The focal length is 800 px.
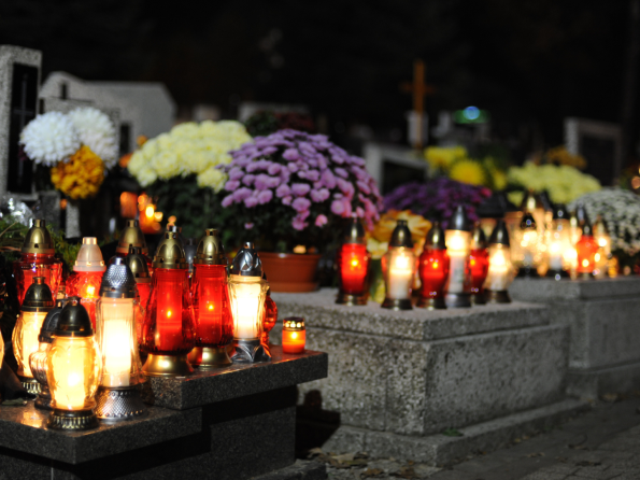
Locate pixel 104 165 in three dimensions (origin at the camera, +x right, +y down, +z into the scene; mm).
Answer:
(-1647, -572, 6117)

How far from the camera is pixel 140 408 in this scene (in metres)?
3.04

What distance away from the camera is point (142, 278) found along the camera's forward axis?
10.7 feet

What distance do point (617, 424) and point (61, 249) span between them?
3.84 metres

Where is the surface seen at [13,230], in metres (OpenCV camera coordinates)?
(-1.70, -0.05, 4.44)

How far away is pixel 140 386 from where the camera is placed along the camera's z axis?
3.11 meters

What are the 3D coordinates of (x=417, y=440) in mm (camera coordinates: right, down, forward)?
(548, 1123, 4466)

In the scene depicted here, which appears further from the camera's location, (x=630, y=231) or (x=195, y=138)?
(x=630, y=231)

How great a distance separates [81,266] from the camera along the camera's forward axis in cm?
342

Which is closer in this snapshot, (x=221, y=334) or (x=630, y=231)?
(x=221, y=334)

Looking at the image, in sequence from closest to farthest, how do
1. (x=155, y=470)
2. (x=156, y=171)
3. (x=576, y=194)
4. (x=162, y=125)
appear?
(x=155, y=470) → (x=156, y=171) → (x=576, y=194) → (x=162, y=125)

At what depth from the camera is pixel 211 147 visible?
5.93 metres

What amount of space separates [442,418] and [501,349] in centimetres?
69

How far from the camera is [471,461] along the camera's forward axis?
4590mm

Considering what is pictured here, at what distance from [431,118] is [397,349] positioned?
33.6 metres

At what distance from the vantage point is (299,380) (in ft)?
12.6

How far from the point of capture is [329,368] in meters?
4.81

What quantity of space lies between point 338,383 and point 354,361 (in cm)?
19

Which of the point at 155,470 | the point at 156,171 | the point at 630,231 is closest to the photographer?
the point at 155,470

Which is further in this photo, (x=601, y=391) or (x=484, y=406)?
(x=601, y=391)

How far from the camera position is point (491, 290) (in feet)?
18.4

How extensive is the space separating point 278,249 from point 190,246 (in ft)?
4.46

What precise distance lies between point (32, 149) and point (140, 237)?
7.04 ft
